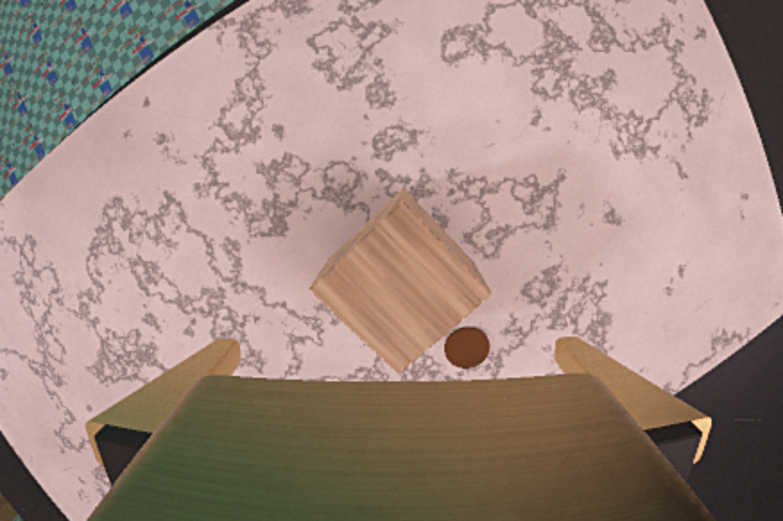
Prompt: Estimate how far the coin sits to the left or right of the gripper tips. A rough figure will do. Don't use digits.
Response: Right: thirty-eight millimetres.

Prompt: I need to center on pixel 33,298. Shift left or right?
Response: Left.

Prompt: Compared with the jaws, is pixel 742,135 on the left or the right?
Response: Right.

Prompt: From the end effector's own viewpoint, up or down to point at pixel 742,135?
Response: Up.

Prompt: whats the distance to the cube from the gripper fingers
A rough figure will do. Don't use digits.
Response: Fifty-seven millimetres.

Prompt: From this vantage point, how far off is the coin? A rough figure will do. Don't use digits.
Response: Two hundred fifty millimetres.

